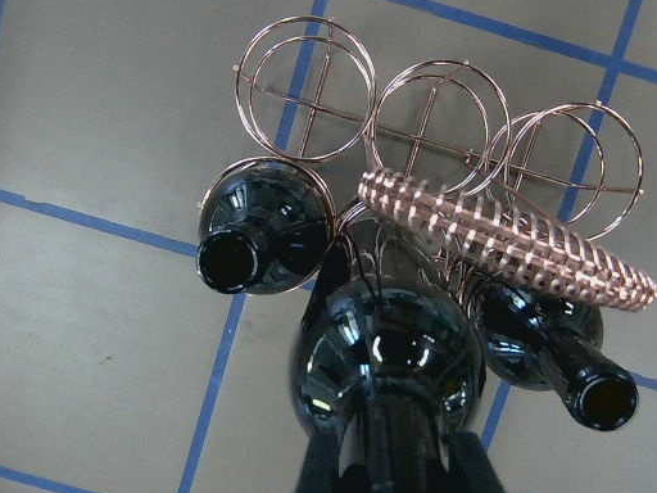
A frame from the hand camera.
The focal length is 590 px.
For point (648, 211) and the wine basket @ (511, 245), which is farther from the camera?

Point (648, 211)

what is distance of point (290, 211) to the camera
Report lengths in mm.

322 mm

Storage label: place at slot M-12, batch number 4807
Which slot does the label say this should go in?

Slot M-12

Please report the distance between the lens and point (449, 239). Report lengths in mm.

163 mm

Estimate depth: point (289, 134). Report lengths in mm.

477 mm

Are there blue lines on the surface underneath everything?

Yes, blue lines cross the grey surface.

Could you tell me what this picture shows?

Seen from above, a coppery wire rack holds dark glass bottles on a grey surface marked with blue lines, with another dark bottle close to the camera and a pinkish ridged strip lying across the rack.

